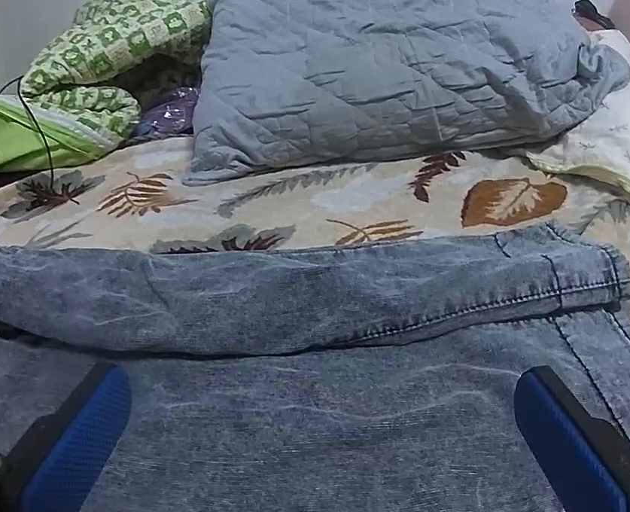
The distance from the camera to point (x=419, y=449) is 22.6 cm.
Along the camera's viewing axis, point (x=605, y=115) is 50.6 cm out.
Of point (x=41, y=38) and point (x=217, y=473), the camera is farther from point (x=41, y=38).
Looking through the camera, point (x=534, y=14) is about 58.3 cm away.
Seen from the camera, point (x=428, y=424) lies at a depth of 23.9 cm.
